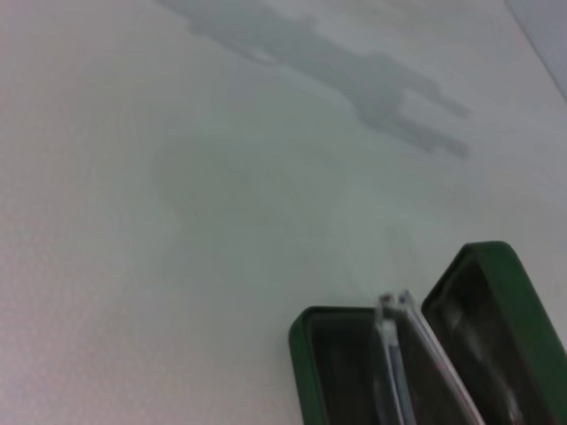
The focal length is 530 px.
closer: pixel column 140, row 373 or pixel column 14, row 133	pixel column 140, row 373
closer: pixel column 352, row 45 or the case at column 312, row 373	the case at column 312, row 373
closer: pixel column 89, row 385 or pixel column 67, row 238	pixel column 89, row 385
